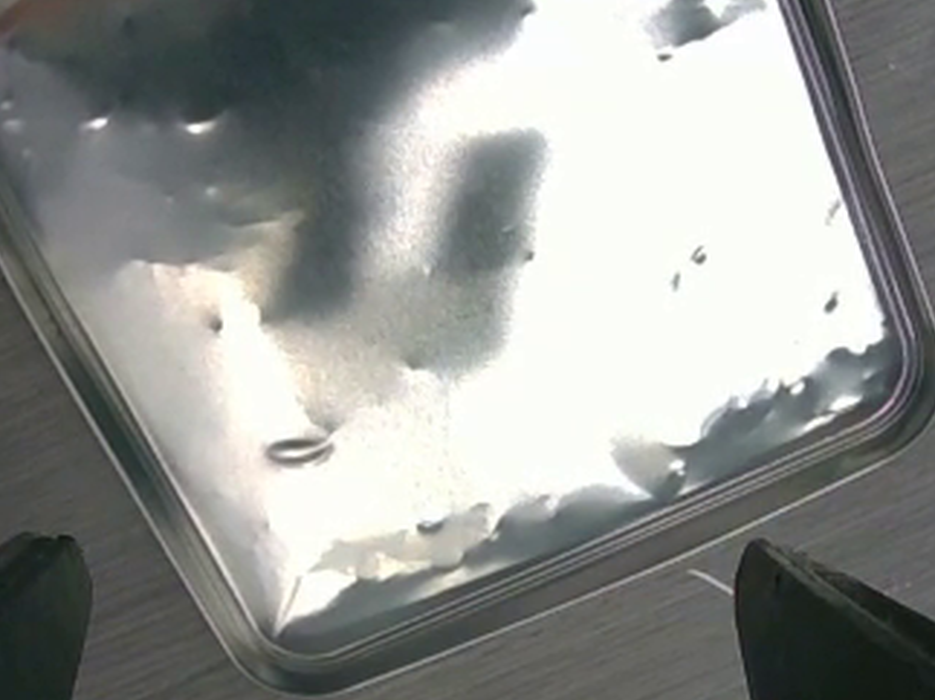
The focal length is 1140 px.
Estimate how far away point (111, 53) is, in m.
0.25
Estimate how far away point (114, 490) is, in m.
0.28
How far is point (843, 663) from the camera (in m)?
0.11
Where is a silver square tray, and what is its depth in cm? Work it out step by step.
Pixel: (409, 146)
Edge pixels: (66, 377), (824, 9)
Span in the image = sqrt((824 - 66)^2 + (377 - 9)^2) = 843 px
Real span: about 19.1 cm
Distance from the camera = focal length * real span / span in the image = 1140 * 19.1 / 843 = 25.8 cm
